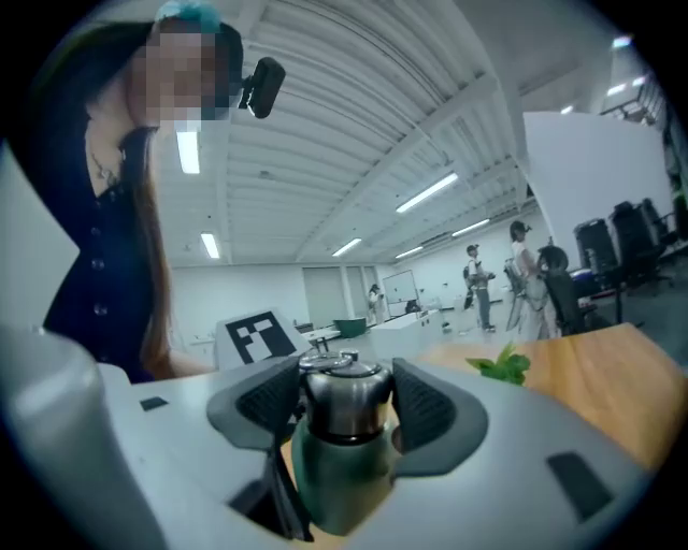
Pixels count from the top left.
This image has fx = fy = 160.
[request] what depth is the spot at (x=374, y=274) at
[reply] 528.7 centimetres
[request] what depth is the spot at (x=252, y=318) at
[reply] 14.6 centimetres
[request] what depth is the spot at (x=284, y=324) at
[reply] 15.8 centimetres
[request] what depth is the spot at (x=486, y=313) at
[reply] 238.1 centimetres
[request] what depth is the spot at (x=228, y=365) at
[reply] 10.2 centimetres
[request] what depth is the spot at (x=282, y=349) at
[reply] 13.8 centimetres
